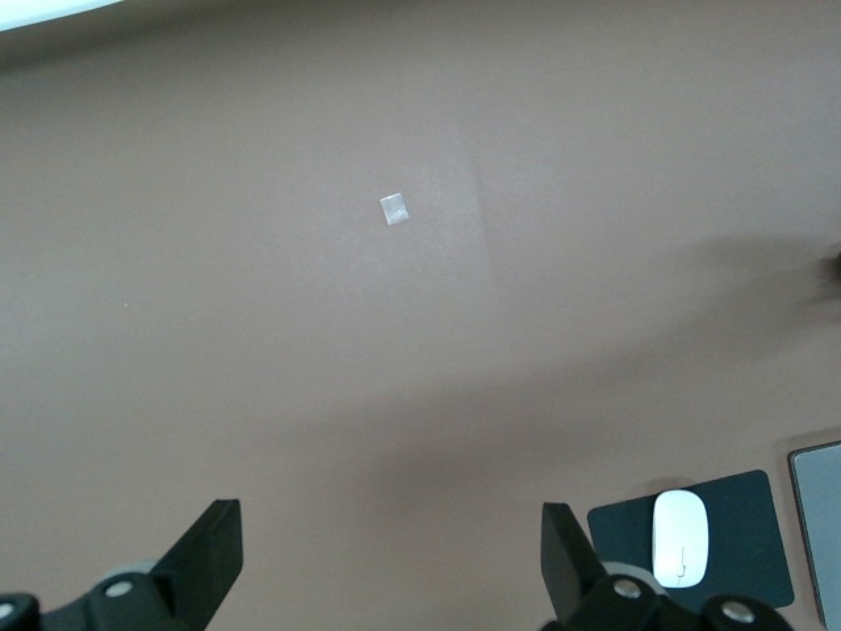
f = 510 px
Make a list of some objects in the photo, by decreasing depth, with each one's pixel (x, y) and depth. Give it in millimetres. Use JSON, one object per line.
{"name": "black mouse pad", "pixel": [747, 556], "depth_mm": 569}
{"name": "small white sticker", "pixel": [394, 209], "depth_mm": 556}
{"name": "white computer mouse", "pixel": [680, 540], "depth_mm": 553}

